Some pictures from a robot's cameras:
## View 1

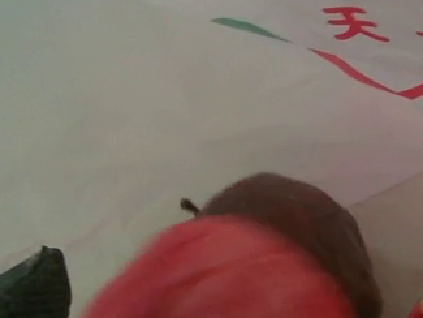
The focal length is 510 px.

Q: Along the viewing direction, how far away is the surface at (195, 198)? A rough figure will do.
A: I'd say 29 centimetres.
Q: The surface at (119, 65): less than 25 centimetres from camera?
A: nope
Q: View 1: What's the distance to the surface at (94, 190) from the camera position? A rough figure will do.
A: Roughly 31 centimetres from the viewpoint.
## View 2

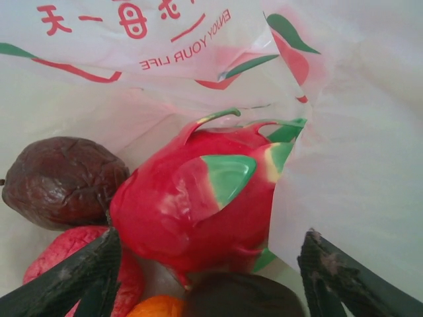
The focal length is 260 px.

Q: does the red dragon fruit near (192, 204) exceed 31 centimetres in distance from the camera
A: nope
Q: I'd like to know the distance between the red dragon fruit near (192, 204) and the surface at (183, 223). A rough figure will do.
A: approx 1 centimetre
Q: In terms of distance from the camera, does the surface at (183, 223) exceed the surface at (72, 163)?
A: nope
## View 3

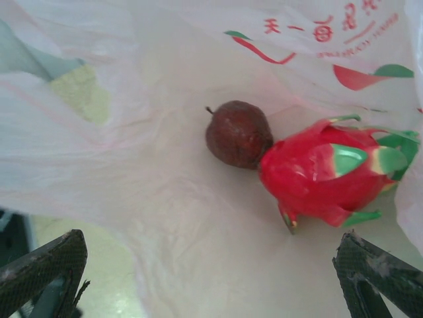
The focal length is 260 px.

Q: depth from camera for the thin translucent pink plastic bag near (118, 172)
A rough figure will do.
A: 36 centimetres.
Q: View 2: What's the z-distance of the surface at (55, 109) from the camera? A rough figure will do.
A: The surface at (55, 109) sits about 31 centimetres away.
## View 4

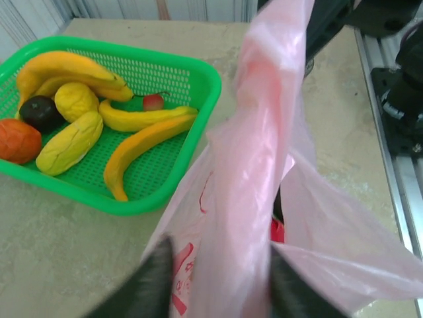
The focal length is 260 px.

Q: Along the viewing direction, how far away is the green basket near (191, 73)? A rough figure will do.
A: Roughly 41 centimetres from the viewpoint.
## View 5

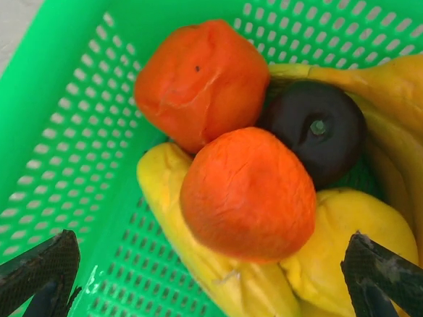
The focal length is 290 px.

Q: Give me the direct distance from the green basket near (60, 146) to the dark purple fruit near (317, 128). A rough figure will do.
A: It's about 12 centimetres.
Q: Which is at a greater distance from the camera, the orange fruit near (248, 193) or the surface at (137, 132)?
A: That would be the surface at (137, 132).
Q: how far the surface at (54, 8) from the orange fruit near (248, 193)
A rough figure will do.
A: Best guess: 10 centimetres.
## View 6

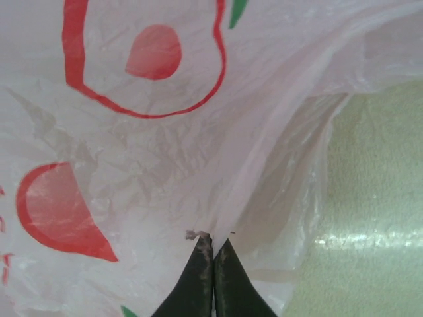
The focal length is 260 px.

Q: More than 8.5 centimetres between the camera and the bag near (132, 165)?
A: yep
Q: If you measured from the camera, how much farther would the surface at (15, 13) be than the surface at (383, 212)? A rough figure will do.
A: Roughly 3 centimetres.
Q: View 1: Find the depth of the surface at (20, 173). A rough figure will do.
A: About 34 centimetres.
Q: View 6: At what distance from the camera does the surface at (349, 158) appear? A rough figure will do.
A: 9 centimetres, roughly.
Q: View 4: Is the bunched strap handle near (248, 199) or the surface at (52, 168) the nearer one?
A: The bunched strap handle near (248, 199) is nearer the lens.
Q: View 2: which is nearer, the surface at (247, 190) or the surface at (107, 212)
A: The surface at (247, 190), it seems.
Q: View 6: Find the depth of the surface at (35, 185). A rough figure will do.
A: Close to 15 centimetres.
